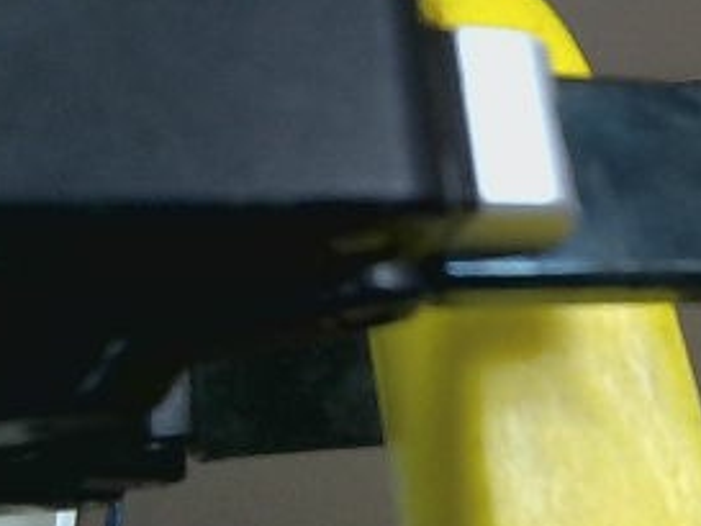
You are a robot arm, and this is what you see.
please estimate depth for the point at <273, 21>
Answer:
Approx. 75 millimetres
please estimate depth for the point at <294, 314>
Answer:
Approx. 95 millimetres
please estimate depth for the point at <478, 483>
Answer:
Approx. 120 millimetres
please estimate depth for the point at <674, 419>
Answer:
Approx. 127 millimetres
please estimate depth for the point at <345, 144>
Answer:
Approx. 75 millimetres
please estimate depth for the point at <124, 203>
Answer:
Approx. 70 millimetres
